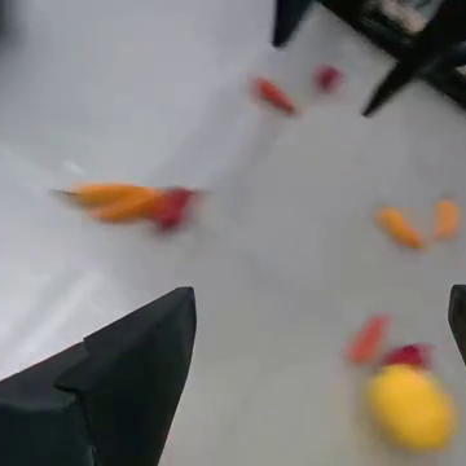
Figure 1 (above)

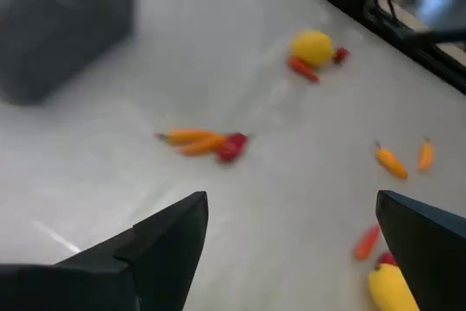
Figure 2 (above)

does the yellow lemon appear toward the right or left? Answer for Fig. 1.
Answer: right
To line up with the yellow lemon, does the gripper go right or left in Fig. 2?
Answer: right
